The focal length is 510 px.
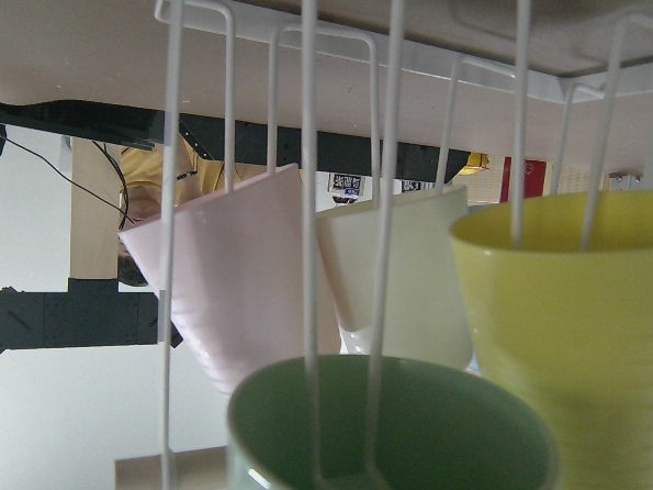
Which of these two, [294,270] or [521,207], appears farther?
[294,270]

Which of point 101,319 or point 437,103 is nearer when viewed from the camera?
point 437,103

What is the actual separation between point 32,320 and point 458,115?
3.246ft

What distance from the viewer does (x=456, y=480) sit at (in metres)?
0.147

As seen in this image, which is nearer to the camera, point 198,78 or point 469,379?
point 469,379

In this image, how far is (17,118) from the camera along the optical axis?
52.2 cm

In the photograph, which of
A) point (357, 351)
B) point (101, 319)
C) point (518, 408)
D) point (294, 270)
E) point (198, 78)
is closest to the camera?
point (518, 408)

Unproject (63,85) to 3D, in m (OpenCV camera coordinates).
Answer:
(-0.225, -0.136, 0.437)

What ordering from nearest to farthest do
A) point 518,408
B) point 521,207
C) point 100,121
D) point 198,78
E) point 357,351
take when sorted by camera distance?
point 518,408 < point 521,207 < point 357,351 < point 198,78 < point 100,121

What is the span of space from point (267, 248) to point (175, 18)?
78mm

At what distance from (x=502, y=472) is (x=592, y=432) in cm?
2.6

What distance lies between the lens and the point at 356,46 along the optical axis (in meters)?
0.239

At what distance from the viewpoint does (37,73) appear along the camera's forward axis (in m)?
0.389

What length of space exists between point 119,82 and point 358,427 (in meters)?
0.357

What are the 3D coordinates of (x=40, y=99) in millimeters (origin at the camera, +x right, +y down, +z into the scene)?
(-272, -138, 485)

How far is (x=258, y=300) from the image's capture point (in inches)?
7.19

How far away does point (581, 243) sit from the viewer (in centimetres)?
16.9

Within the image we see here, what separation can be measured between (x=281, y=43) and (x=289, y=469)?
0.564 feet

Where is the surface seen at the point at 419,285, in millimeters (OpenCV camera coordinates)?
(38, 16, 206)

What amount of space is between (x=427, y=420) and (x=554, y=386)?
40mm

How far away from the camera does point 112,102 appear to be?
0.515m

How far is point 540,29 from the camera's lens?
0.717 ft

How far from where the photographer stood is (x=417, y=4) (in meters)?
0.204
